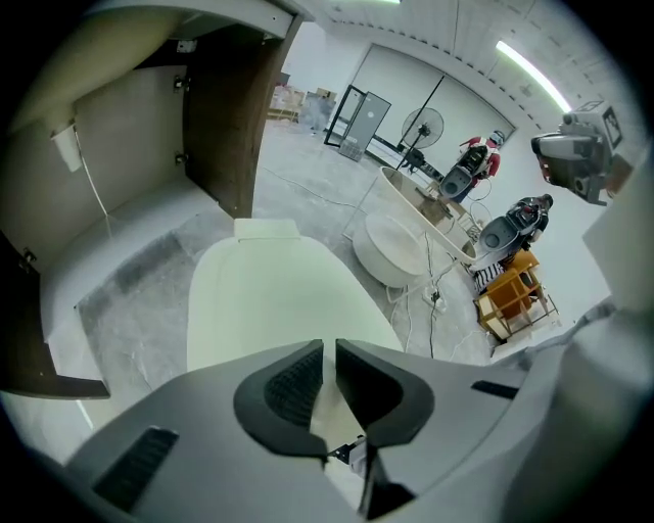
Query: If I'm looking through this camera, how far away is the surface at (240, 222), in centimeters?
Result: ~21.9 cm
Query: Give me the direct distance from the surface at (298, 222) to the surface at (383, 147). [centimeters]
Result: ~344.0 cm
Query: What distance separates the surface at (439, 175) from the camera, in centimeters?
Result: ~270.5 cm
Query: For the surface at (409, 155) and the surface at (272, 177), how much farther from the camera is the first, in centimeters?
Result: ~157.8 cm
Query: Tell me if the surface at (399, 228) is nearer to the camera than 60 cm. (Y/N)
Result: N
